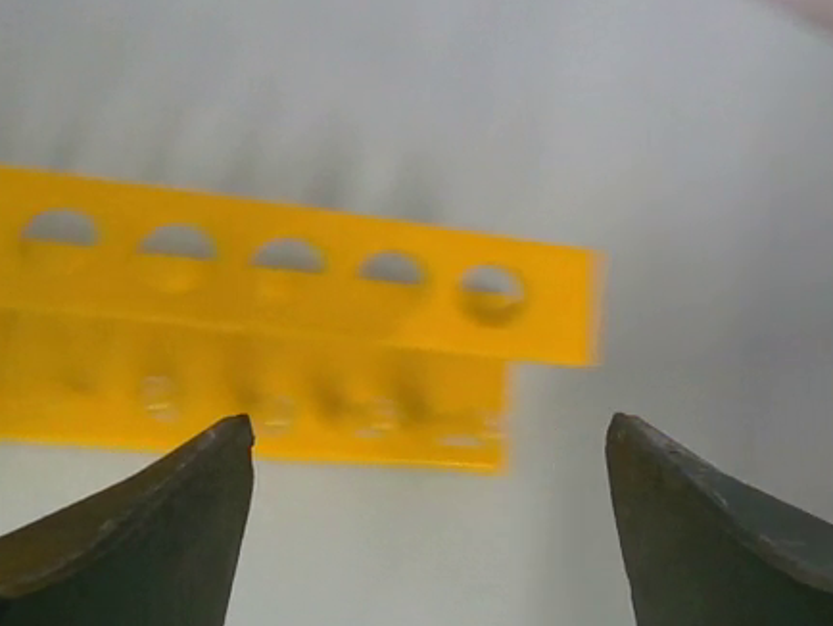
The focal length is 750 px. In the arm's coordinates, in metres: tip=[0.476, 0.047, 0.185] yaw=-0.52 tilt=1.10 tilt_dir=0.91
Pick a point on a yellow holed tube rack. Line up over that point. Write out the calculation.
Yellow holed tube rack: pixel (79, 310)
Going straight down, the gripper lands at: (325, 465)
Gap right in the picture ≈ -0.079 m
Gap up in the picture ≈ 0.038 m
Picture right, in the arm's axes = (cos(yaw), sin(yaw)) = (cos(-0.52), sin(-0.52)) = (0.868, -0.497)
Picture up, in the arm's axes = (-sin(yaw), cos(yaw)) = (0.497, 0.868)
Move = gap right × picture right + gap up × picture up = -0.079 × (0.868, -0.497) + 0.038 × (0.497, 0.868) = (-0.050, 0.072) m
New position = tip + move = (0.476, 0.047) + (-0.050, 0.072) = (0.426, 0.119) m
Length of the move = √((-0.050)² + 0.072²) = 0.088 m
Lined up before the move (within 0.02 m)? 0.088 ≥ 0.02, so no
